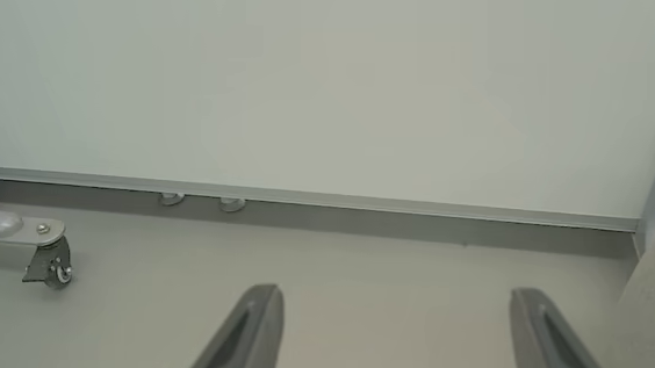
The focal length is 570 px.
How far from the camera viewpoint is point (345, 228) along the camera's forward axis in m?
0.806

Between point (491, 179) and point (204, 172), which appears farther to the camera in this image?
point (204, 172)

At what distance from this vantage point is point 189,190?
79.5cm

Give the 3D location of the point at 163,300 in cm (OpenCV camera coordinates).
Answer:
(-20.3, 14.6, 71.6)

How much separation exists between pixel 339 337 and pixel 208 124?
1.002ft

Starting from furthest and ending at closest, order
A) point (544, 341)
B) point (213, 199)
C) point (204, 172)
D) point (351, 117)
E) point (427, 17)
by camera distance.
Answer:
point (213, 199) > point (204, 172) > point (351, 117) > point (427, 17) > point (544, 341)

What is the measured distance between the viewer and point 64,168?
0.824 metres

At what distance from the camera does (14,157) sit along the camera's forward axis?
2.729 feet

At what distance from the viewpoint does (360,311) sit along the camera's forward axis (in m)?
0.674

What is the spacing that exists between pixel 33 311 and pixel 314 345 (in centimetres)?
36.1

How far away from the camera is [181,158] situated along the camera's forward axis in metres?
0.767

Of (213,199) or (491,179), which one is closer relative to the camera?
(491,179)

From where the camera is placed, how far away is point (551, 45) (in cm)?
57.8

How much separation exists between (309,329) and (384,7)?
361mm

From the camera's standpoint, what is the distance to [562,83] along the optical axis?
59.6 centimetres

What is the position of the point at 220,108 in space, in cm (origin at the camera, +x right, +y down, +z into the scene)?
(-12.6, -8.7, 71.0)

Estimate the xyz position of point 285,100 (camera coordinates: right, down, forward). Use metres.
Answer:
(-0.047, -0.094, 0.683)

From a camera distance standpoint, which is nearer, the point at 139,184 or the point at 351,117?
the point at 351,117

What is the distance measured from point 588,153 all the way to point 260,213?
1.492 feet

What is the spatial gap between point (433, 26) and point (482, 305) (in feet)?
1.059

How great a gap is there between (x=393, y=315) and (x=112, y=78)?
0.439 metres

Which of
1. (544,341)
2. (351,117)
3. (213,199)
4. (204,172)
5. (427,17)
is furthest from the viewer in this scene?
(213,199)

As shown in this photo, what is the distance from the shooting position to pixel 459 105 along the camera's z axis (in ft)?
2.086
